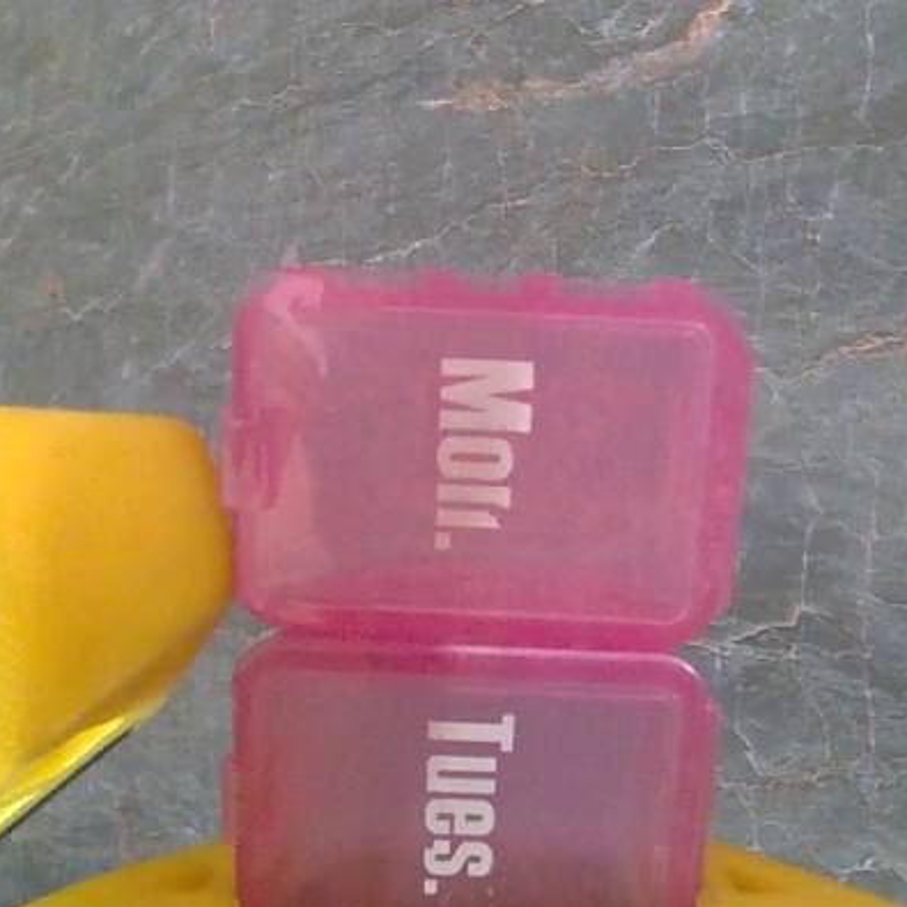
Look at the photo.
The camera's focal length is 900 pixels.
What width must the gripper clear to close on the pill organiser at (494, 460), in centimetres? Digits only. 2.8
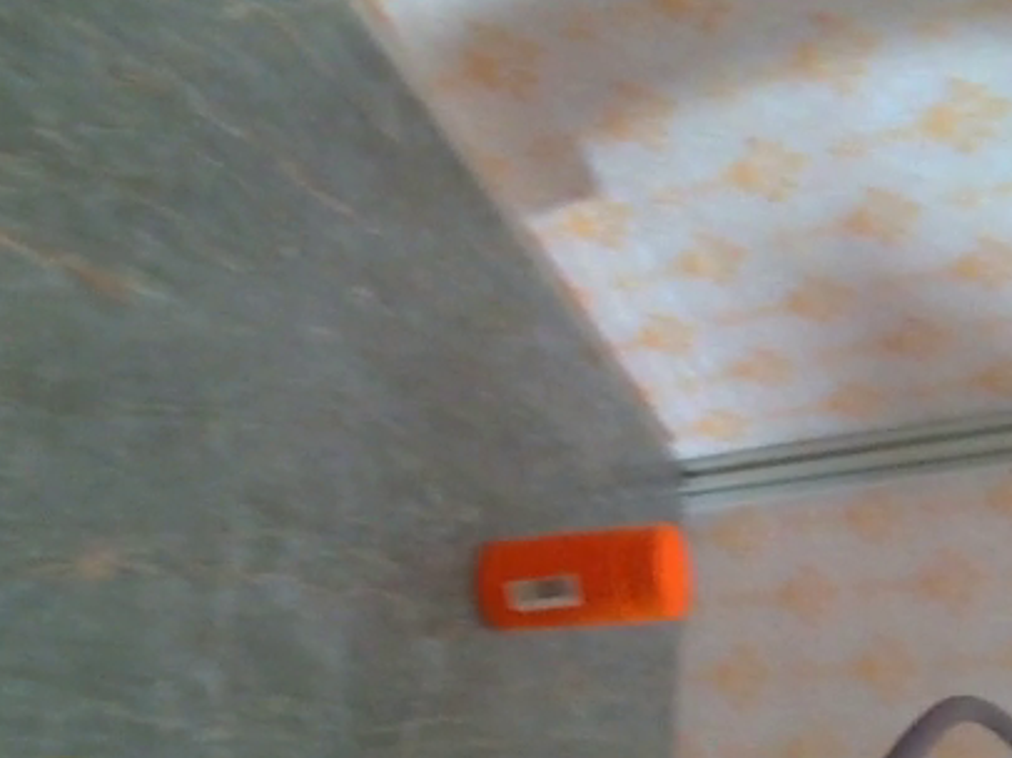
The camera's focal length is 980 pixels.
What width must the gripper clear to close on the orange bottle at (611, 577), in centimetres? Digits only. 4.8
